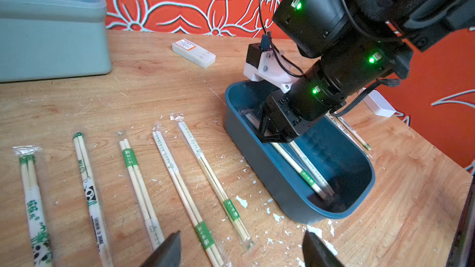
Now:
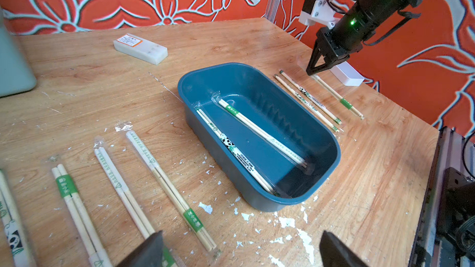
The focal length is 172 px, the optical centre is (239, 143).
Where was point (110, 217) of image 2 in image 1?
[162, 191]
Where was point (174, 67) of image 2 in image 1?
[219, 73]
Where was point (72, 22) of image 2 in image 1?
[139, 23]
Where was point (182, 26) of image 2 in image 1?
[228, 38]
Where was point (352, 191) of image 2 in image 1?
[379, 217]
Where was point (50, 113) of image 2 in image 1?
[119, 95]
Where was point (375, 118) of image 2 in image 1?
[404, 151]
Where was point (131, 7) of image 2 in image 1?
[188, 17]
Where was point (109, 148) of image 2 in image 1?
[163, 133]
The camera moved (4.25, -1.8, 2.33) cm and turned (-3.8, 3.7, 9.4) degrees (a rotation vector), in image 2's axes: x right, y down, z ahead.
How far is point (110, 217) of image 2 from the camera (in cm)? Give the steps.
Match in image 1: (162, 191)
Lens distortion: small
Without the rotation = (162, 191) rotated by (3.8, -3.7, -9.4) degrees = (158, 193)
Shift in x = 158 - 110 = 48 px
Pixels from centre = 158 - 239 = -81 px
Depth = (focal length * move right - pixels from centre * move ahead) / shift = (172 * 4.25 - (-81) * 2.33) / 48 = (731 - (-188.73)) / 48 = 919.73 / 48 = 19.2 cm
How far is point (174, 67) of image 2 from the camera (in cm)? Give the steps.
Match in image 1: (219, 73)
Lens distortion: small, but non-square pixels can throw off triangulation
Depth by eye ~ 38.3 cm
